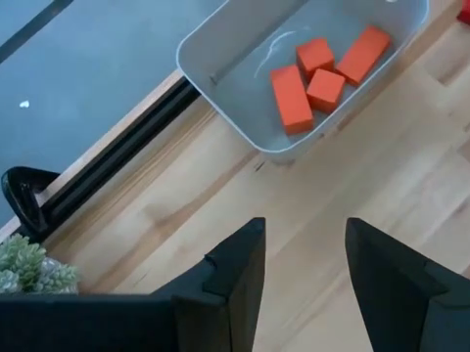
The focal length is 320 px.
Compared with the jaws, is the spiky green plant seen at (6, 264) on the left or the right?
Left.
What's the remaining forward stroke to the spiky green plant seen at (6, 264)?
Approximately 0.111 m.
